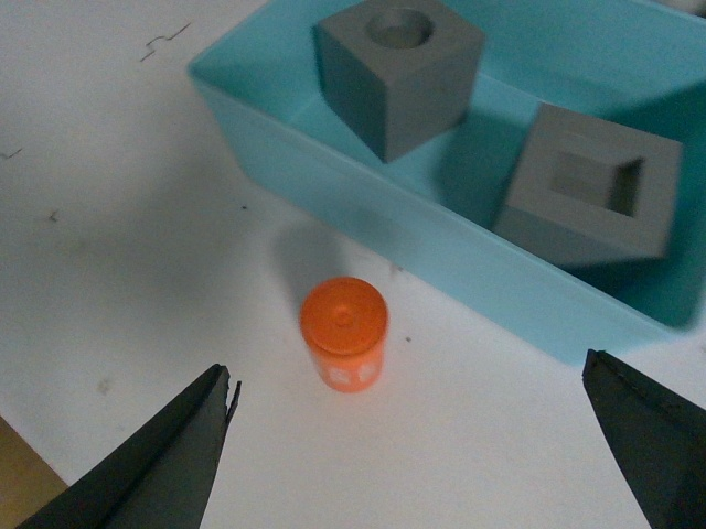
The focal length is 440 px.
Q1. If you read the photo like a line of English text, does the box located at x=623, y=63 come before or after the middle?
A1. after

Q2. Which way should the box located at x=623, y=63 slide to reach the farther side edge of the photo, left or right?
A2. left

